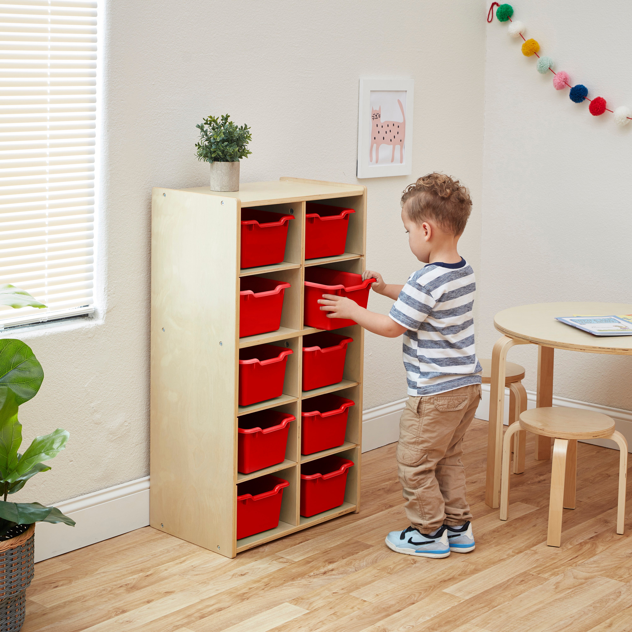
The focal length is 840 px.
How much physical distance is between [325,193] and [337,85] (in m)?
0.76

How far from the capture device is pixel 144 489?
2682 millimetres

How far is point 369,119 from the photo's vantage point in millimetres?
3248

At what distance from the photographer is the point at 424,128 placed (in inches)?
138

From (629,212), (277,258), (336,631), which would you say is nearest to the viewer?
(336,631)

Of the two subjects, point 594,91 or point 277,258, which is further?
point 594,91

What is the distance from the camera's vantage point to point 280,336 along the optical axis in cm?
247

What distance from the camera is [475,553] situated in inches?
99.5

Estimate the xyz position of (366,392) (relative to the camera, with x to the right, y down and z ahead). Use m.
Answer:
(0.21, 0.31, 3.43)

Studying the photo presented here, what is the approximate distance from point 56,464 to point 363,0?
2.00 metres

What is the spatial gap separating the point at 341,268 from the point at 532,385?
1.46 metres

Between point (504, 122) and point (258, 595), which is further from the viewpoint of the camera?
point (504, 122)

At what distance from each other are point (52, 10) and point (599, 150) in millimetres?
2213

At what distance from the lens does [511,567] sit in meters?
2.44

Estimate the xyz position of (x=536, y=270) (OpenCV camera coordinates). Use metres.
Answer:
(0.97, -0.20, 3.69)

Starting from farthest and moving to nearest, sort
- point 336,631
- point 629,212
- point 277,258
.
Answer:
point 629,212, point 277,258, point 336,631

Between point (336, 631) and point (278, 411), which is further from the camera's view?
point (278, 411)

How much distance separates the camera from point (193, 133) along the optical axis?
2.66 metres

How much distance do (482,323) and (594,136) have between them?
98 centimetres

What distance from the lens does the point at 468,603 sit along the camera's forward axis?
7.29 feet

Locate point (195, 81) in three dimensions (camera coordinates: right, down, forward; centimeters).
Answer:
(-38, -74, 263)

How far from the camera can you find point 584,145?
3471mm

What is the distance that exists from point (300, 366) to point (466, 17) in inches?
74.8
